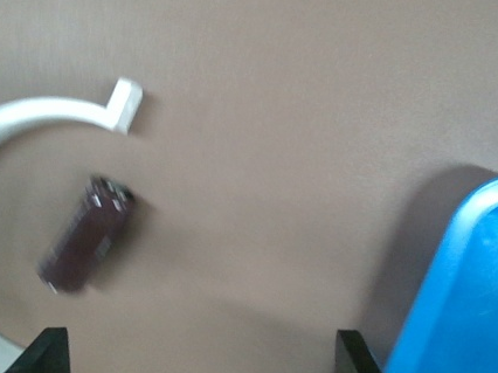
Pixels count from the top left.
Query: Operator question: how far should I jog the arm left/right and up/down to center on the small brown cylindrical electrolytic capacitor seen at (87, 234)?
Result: 6.6 centimetres left, 2.8 centimetres up.
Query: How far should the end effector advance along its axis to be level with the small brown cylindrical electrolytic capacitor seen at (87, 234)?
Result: 7.8 centimetres.
